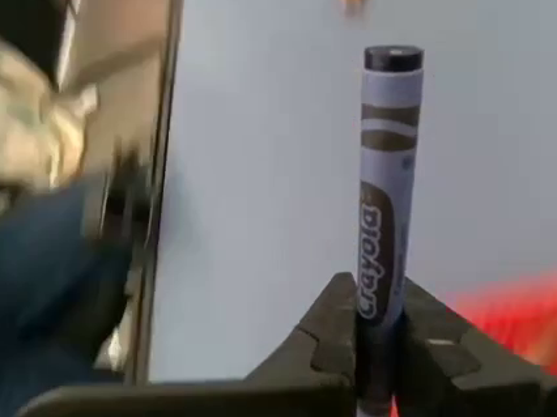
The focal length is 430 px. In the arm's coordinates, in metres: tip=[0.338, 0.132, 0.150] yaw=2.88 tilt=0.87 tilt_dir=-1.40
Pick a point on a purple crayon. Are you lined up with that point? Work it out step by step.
Purple crayon: pixel (383, 184)
Spot straight below the gripper: (470, 354)
Error right in the image ~ 0.019 m, after correcting for the viewing angle (in raw pixels, the point is left of the landing spot)
Error up in the image ~ 0.007 m
Image right, in the arm's axes = (cos(yaw), sin(yaw)) = (cos(2.88), sin(2.88)) = (-0.966, 0.259)
Image up, in the arm's axes = (-sin(yaw), cos(yaw)) = (-0.259, -0.966)
Move = error right * image right + error up * image up = 0.019 * (-0.966, 0.259) + 0.007 * (-0.259, -0.966) = (-0.020, -0.002) m
Goal = tip + move = (0.338, 0.132) + (-0.020, -0.002) = (0.318, 0.130) m
Distance to move = sqrt((-0.020)**2 + (-0.002)**2) = 0.02010 m
Lined up (within 0.02 m)? 0.02010 >= 0.02, so no
